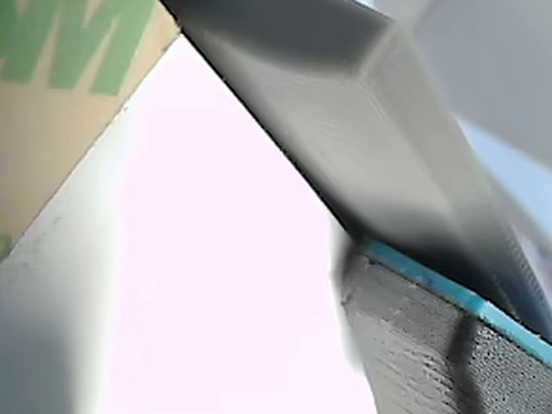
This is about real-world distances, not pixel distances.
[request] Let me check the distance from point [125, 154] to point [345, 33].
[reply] 0.9 inches
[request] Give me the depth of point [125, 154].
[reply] 4.5 inches
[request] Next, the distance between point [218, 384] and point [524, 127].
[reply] 7.6 inches
